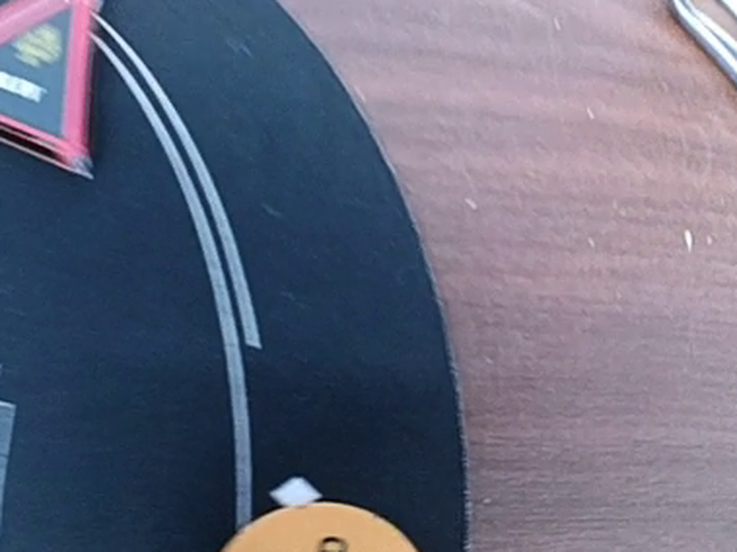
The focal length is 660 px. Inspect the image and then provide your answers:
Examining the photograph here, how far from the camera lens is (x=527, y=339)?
165 mm

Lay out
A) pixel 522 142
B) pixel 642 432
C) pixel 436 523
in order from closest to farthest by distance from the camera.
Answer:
pixel 436 523, pixel 642 432, pixel 522 142

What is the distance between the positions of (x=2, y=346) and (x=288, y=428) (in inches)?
2.77

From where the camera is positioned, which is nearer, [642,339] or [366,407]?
[366,407]

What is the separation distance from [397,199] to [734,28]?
0.565ft

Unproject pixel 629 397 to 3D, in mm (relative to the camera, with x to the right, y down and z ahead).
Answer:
(70, 32, 165)

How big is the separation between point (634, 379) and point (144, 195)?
0.137 meters

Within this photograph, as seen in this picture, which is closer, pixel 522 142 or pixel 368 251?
pixel 368 251

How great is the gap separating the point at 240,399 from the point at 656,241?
0.415 ft

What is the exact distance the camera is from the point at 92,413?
137 mm

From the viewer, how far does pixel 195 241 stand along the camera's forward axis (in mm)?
156

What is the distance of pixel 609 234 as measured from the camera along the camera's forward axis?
181 mm

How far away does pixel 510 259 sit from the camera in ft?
0.566

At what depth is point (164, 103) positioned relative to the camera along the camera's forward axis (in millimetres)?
168

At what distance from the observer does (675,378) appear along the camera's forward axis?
0.169m

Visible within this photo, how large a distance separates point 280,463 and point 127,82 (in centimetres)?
11.0

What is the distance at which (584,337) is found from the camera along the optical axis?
0.168 m

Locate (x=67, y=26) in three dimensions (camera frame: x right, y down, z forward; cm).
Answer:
(-8.4, -7.1, 16.4)

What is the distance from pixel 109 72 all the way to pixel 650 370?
0.170 meters

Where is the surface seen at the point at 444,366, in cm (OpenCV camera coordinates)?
(1.8, 2.1, 15.6)

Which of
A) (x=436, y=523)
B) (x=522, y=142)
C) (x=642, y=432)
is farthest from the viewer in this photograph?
(x=522, y=142)

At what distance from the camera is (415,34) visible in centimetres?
19.5
